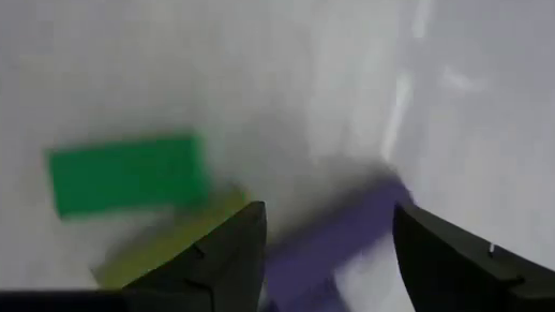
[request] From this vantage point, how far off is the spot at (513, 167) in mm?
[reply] 164 millimeters
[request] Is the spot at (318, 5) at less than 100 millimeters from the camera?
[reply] No
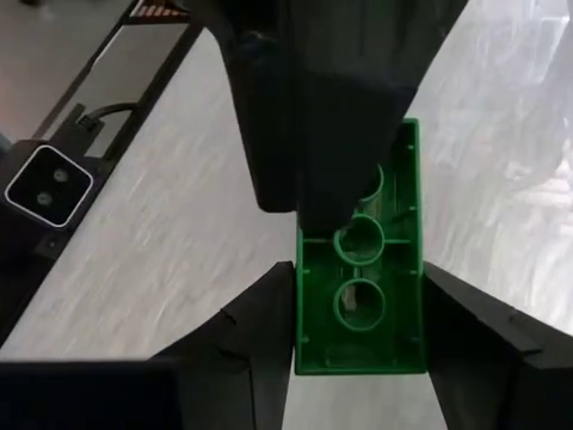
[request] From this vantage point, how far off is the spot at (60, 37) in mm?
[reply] 1716 millimeters
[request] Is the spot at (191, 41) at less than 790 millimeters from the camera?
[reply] Yes
